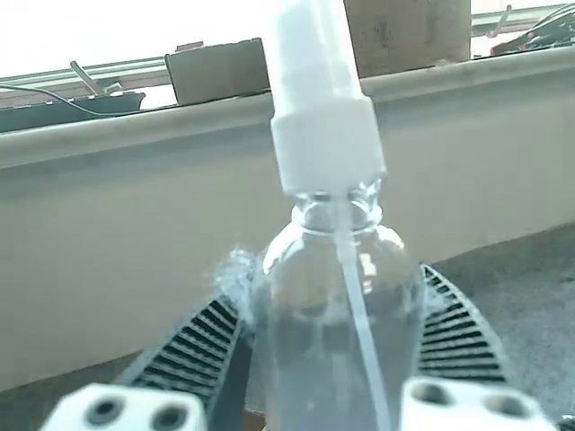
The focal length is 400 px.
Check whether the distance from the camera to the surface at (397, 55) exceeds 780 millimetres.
No
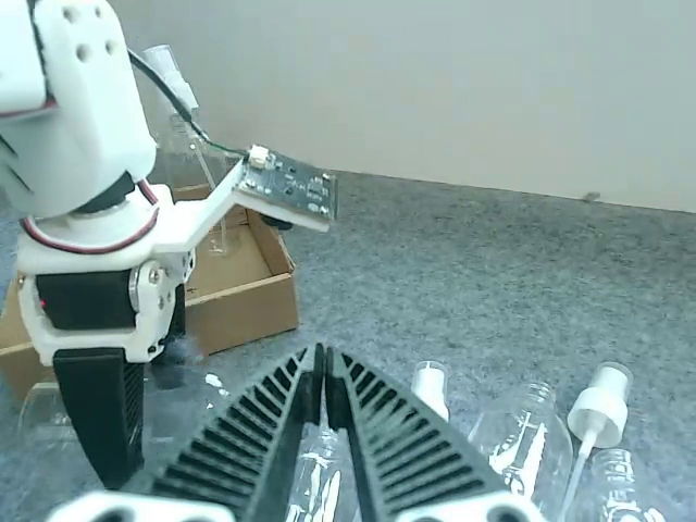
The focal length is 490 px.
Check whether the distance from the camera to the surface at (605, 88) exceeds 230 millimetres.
Yes
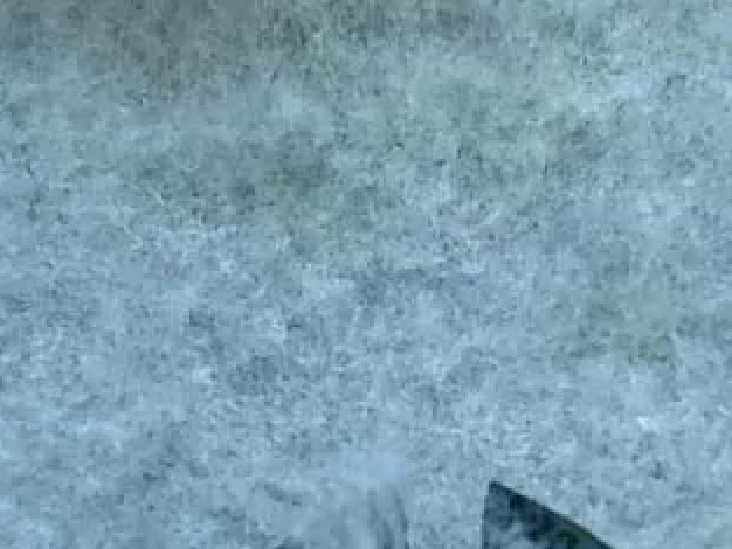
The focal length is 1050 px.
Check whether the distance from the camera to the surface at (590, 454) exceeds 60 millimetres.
Yes
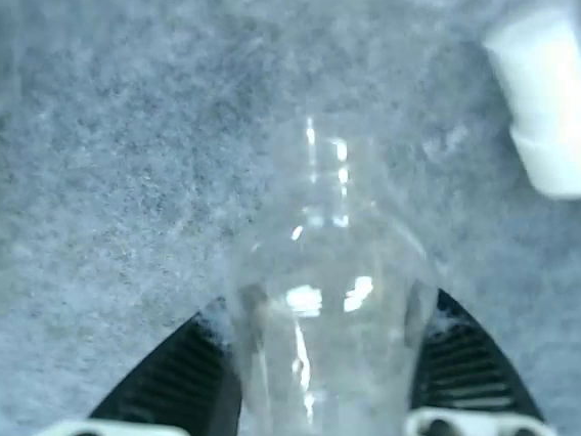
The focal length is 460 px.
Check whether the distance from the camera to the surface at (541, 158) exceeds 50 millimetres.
Yes
